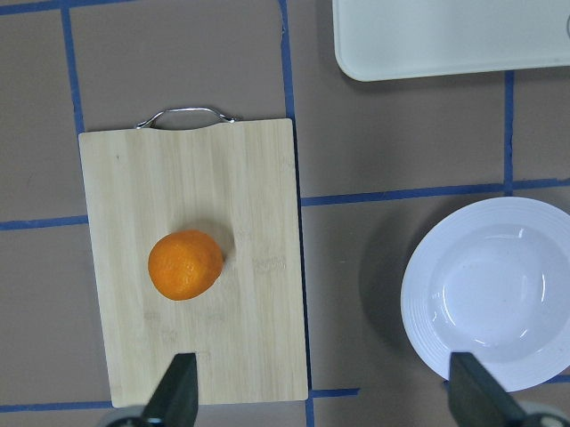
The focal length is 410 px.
Project the fingertip-to-plate seen at (485, 288) vector onto the approach axis: how long is it in cm?

The plate seen at (485, 288) is 31.8 cm ahead.

how far r the fingers from the orange
Use cm.

28.2 cm, roughly.

